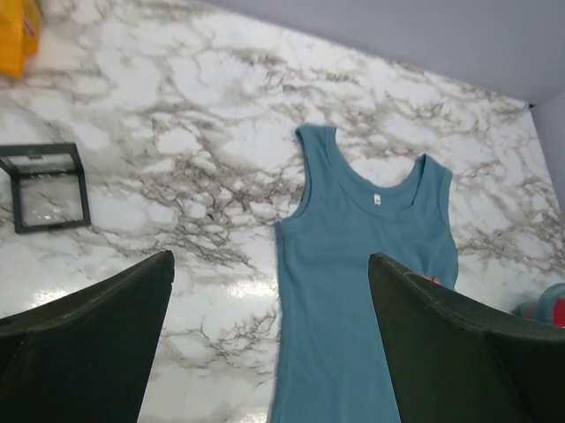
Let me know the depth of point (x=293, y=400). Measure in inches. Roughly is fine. 17 inches
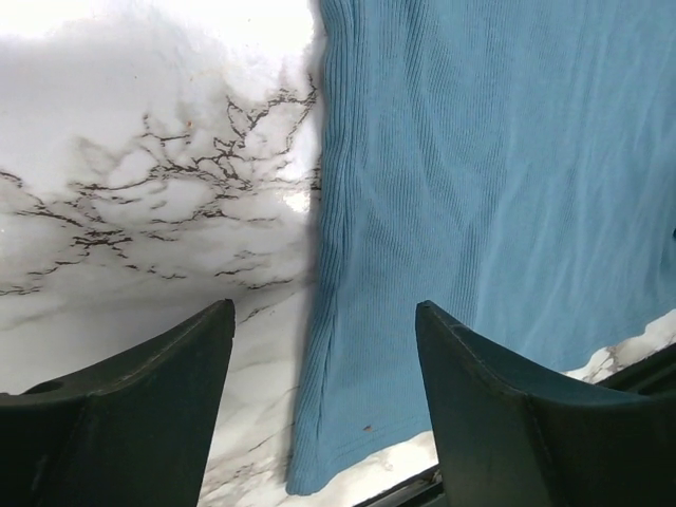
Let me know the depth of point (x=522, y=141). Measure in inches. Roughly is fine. 8 inches
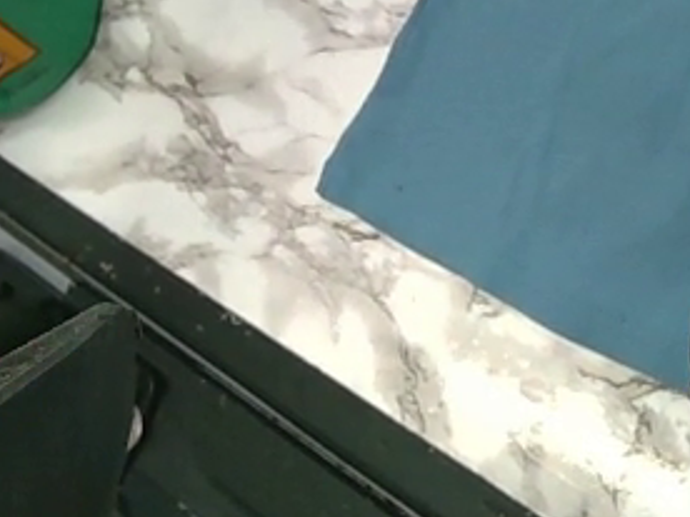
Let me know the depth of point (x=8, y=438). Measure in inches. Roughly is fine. 4 inches
